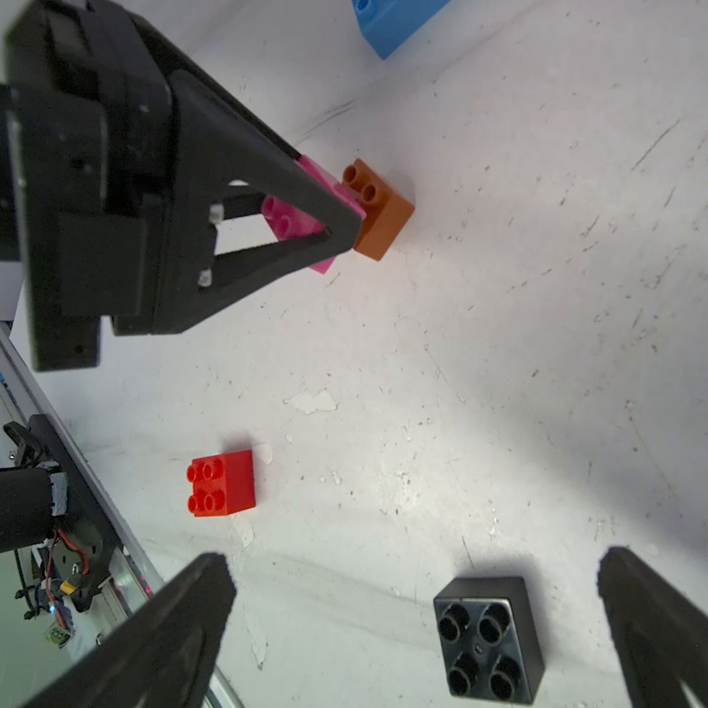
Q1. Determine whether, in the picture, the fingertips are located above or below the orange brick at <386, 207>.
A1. In the picture, the fingertips are below the orange brick at <386, 207>.

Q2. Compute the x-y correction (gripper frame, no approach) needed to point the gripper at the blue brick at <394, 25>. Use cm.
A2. It's 0.9cm left and 13.3cm up.

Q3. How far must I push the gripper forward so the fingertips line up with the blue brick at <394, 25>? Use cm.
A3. Approx. 18.4cm.

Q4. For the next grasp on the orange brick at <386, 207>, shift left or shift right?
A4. Left!

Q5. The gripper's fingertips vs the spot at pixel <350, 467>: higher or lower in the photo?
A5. In the photo, the gripper's fingertips appear lower than the spot at pixel <350, 467>.

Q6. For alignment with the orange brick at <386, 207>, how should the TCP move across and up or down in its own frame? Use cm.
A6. Move the gripper 1.2cm left and 5.9cm up.

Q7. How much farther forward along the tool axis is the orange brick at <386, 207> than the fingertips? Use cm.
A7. The orange brick at <386, 207> is 13.0cm ahead.

